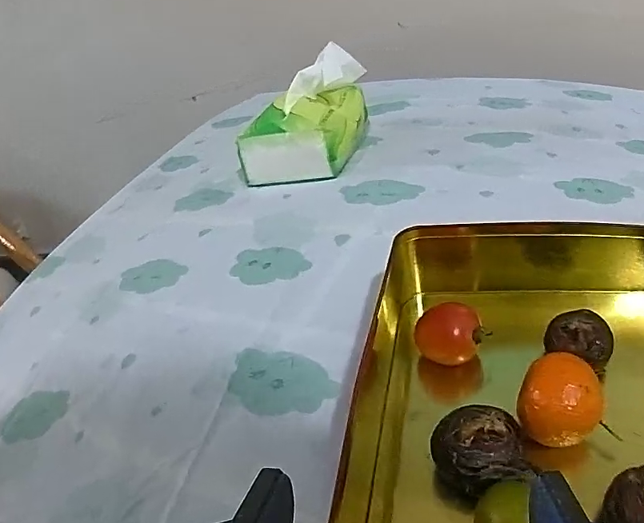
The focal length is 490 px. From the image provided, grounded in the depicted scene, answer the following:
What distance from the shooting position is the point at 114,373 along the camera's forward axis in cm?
29.8

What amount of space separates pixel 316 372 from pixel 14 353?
0.28 meters

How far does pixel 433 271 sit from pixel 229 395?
13.1cm

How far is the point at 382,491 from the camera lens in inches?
7.36

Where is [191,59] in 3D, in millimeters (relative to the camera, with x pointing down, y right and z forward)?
(-472, -313, 1052)

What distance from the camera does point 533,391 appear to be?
0.18 m

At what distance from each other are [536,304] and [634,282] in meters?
0.06

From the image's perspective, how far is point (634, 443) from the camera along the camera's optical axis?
0.17 metres

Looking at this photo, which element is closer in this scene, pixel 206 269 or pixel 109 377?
pixel 109 377

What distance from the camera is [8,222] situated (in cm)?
175.9

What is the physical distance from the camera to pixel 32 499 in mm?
227

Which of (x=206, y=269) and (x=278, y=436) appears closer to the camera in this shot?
(x=278, y=436)

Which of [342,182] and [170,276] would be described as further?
[342,182]

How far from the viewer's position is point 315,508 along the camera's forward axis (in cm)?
19.1

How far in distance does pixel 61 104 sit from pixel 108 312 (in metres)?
1.23

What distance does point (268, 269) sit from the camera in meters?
0.35

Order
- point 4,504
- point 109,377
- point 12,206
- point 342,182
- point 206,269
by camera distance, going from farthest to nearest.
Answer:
1. point 12,206
2. point 342,182
3. point 206,269
4. point 109,377
5. point 4,504

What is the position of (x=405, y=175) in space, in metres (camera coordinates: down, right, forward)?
(-0.077, 0.071, 0.429)

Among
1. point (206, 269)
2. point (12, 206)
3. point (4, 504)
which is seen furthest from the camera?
point (12, 206)

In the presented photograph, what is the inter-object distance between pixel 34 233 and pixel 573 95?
1862 millimetres

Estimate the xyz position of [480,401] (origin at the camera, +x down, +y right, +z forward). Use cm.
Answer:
(6.5, 7.4, 21.5)

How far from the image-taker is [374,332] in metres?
0.20

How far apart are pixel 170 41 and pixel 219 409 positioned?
1042 mm
